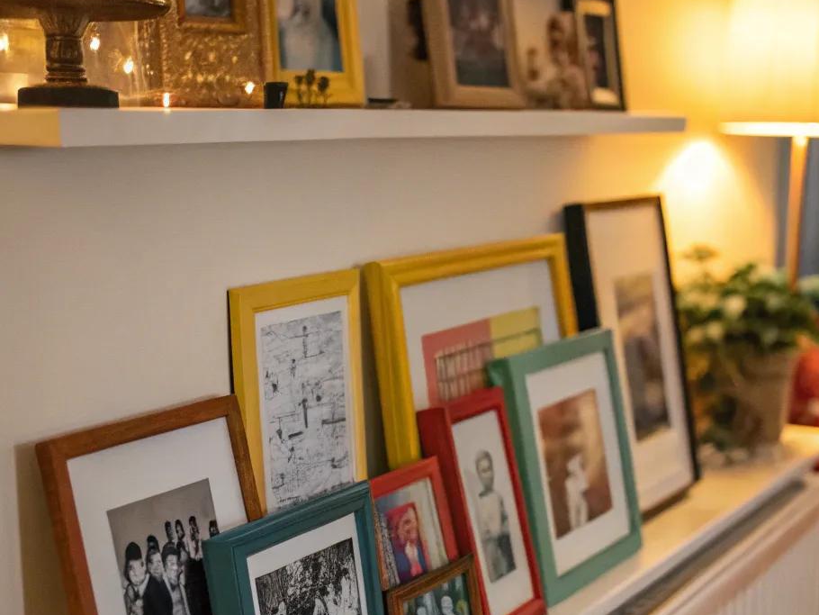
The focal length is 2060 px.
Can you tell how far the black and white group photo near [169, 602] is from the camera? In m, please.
2.02 metres.
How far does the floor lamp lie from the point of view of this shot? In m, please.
3.28 metres.
